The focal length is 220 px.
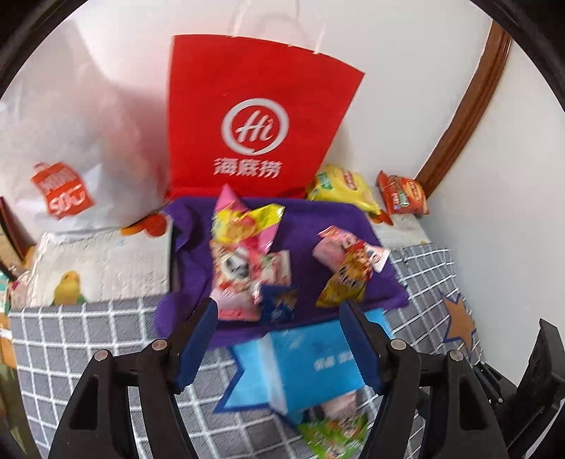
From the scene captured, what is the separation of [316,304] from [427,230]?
56.2 centimetres

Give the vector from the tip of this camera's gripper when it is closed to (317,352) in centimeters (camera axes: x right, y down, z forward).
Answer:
(4.0, 7.3, 6.7)

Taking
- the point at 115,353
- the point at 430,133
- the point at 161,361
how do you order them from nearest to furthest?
the point at 161,361, the point at 115,353, the point at 430,133

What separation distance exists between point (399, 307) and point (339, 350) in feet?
0.64

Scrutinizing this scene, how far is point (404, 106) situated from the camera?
1.202 ft

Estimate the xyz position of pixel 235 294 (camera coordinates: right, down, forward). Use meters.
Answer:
(-0.046, 0.052, 0.226)

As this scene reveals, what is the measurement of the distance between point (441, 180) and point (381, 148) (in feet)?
0.89

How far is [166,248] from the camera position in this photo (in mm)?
288

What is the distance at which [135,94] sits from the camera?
0.22 meters

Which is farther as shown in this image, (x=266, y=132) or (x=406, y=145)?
(x=406, y=145)

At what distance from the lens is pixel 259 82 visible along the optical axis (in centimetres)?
19.5

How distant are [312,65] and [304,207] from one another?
237 mm

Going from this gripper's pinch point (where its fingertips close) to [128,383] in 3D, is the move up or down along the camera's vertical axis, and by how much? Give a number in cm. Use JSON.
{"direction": "down", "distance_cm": 1.9}

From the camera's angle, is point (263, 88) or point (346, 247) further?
point (346, 247)

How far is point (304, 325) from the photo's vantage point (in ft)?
0.76

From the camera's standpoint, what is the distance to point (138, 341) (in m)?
0.20

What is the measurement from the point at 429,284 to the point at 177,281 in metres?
0.47

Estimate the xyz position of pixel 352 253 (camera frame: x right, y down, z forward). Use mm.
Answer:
(106, 12, 298)

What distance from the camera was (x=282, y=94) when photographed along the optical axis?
0.700 ft

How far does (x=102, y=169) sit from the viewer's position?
0.18m

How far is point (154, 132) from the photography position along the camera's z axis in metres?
0.28

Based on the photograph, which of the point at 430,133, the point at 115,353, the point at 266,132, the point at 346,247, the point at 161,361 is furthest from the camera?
the point at 430,133

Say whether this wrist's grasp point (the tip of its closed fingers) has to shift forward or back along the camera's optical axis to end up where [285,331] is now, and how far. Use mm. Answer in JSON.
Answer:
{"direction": "forward", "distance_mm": 77}

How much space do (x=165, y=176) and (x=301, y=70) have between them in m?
0.27

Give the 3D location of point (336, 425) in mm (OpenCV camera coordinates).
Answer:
(63, 194, 168)

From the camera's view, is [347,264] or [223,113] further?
[347,264]

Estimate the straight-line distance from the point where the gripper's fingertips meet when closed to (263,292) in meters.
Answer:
0.10
